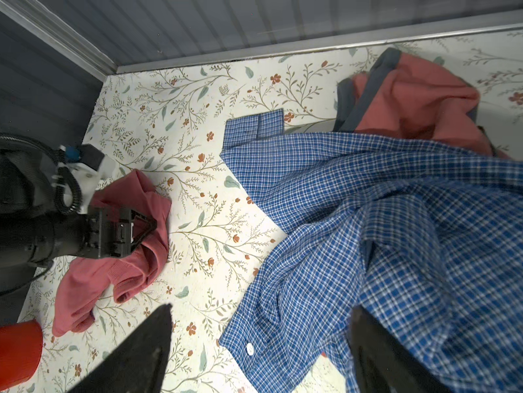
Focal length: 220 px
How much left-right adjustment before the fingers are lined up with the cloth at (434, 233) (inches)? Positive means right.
4.3
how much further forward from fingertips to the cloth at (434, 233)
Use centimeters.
5.0
